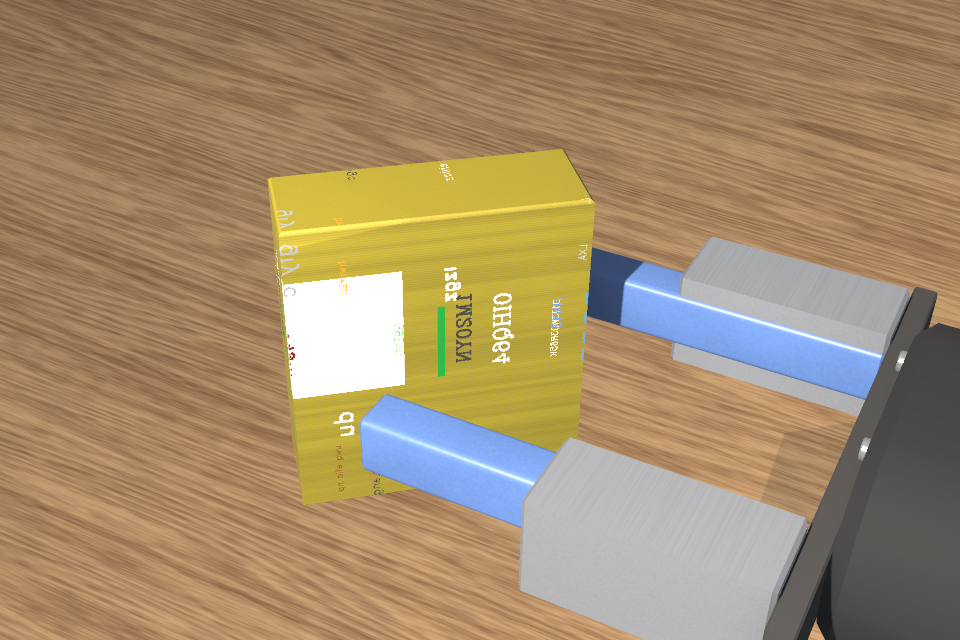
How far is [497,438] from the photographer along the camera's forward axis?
0.288 m

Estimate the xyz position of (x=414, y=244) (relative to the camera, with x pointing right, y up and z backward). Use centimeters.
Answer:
(-1.5, 1.8, -30.1)

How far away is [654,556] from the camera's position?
0.837 ft

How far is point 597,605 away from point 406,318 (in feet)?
0.279

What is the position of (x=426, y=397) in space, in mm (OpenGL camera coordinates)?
(-14, -20, -329)

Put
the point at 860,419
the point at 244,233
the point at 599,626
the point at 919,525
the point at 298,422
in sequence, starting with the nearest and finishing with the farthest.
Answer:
the point at 919,525
the point at 860,419
the point at 298,422
the point at 599,626
the point at 244,233

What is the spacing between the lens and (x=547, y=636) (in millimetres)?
1491

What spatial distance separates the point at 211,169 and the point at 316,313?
1.699 meters

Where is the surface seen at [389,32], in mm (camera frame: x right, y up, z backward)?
(-149, 473, -2131)

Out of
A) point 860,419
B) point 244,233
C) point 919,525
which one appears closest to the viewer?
point 919,525

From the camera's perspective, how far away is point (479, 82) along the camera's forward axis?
80.87 inches

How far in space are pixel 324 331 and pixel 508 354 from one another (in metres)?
0.048

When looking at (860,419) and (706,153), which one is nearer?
(860,419)

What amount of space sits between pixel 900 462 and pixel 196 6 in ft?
6.820

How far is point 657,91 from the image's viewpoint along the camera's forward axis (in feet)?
6.673

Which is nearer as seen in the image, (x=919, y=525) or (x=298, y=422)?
(x=919, y=525)

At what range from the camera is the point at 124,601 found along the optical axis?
1528mm

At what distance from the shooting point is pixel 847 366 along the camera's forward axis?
0.321m

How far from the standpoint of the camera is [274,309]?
1787mm

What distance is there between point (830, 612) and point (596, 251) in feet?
0.412

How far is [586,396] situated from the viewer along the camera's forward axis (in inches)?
66.53

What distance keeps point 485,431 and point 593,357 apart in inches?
56.89
